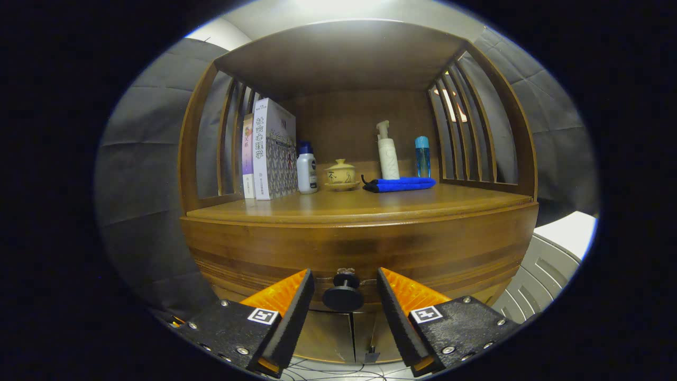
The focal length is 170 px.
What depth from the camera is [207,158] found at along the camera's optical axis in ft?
0.871

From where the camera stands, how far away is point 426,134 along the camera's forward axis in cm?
45.9

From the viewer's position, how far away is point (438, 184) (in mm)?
403

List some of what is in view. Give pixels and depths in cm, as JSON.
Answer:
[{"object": "round black knob", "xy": [343, 295], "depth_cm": 12.1}]

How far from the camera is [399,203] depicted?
0.206m

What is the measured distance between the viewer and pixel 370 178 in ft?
1.614

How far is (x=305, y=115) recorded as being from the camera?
486 millimetres

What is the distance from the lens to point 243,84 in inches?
11.74

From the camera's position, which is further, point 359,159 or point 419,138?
point 359,159

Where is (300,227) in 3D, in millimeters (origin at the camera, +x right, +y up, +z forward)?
(-44, -35, 170)

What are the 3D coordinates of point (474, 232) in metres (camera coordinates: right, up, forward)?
(0.146, -0.045, 0.150)

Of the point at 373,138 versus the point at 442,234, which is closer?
the point at 442,234

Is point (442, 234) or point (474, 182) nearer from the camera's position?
point (442, 234)

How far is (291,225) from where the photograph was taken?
17.1cm

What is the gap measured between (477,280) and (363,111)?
54.6 cm

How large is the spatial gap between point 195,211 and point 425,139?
51.4 cm

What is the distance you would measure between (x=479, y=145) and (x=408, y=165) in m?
0.241

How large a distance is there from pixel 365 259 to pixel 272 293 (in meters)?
0.100
